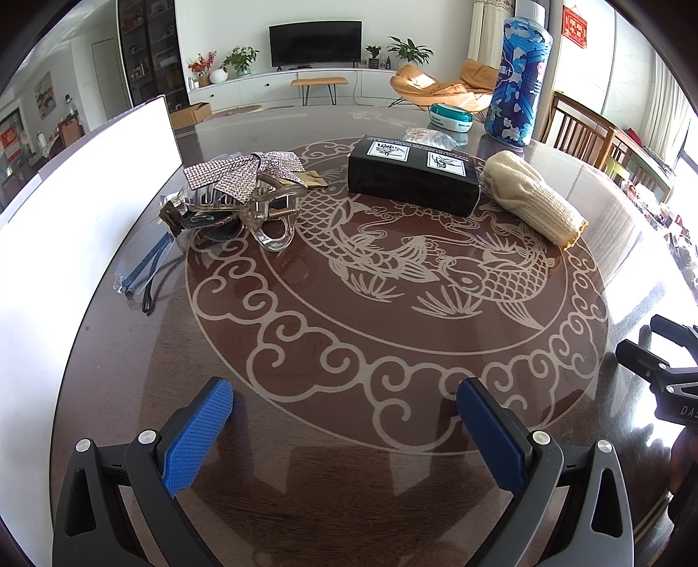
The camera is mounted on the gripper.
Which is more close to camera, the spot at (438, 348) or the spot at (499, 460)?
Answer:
spot at (499, 460)
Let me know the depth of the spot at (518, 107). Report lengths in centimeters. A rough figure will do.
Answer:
24
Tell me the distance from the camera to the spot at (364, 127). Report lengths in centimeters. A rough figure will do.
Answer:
29
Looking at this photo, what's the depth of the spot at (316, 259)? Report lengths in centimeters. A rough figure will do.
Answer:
15
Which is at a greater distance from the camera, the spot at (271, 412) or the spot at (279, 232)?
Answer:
spot at (279, 232)
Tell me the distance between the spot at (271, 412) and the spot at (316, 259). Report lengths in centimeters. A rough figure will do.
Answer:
9
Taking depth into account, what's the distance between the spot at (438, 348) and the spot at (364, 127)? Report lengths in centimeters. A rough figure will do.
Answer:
30
